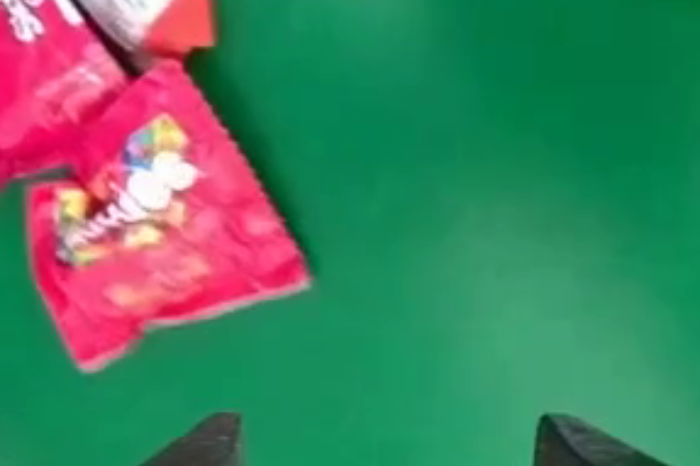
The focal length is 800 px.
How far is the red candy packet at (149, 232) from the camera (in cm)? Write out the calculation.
True size ≈ 6.3 cm
Endpoints: (93, 119), (192, 318)
Size in pixels = sqrt((192 - 93)^2 + (318 - 119)^2) = 222 px
Depth = focal length * true size / size in pixels = 800 * 6.3 / 222 = 22.7 cm
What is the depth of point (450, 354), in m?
0.238
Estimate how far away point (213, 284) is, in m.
0.235
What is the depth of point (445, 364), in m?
0.239
